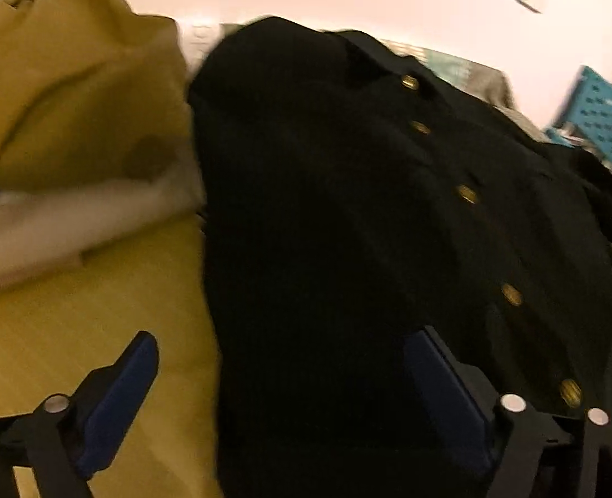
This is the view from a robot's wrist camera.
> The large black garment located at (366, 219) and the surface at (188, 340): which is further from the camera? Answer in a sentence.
It's the large black garment located at (366, 219).
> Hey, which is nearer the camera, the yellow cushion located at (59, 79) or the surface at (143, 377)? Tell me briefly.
Closer: the surface at (143, 377)
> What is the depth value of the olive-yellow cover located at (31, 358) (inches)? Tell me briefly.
Roughly 5.0 inches from the viewpoint.
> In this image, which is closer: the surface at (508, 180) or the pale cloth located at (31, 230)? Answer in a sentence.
The pale cloth located at (31, 230) is closer.
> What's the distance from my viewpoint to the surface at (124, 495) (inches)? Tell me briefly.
Maybe 4.2 inches.
